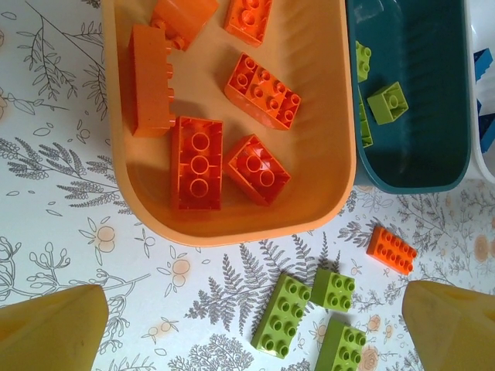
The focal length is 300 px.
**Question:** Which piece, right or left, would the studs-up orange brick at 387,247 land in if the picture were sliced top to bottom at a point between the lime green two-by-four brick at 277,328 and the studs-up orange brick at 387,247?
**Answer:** right

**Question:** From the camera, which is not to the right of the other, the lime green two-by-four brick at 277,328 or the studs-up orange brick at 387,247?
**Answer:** the lime green two-by-four brick

